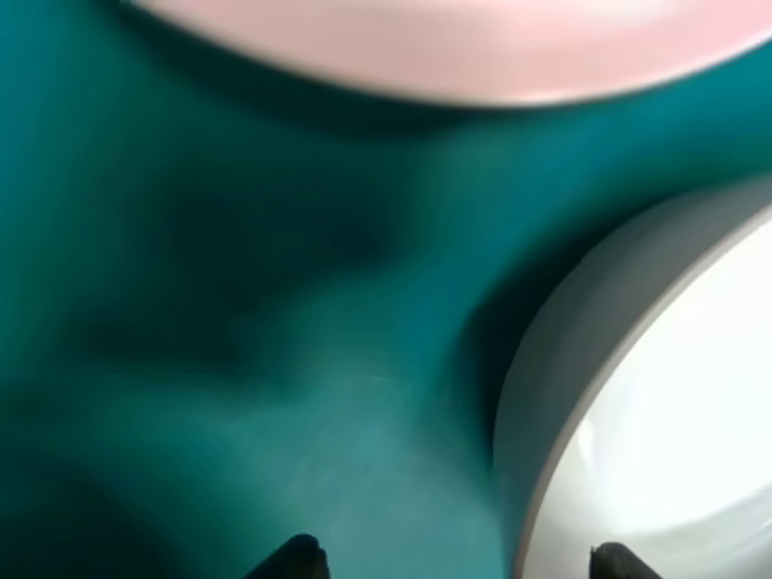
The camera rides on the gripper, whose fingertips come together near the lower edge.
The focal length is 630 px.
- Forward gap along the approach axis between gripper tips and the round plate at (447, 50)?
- 2.7 centimetres
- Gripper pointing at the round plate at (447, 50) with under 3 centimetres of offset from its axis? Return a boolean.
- false
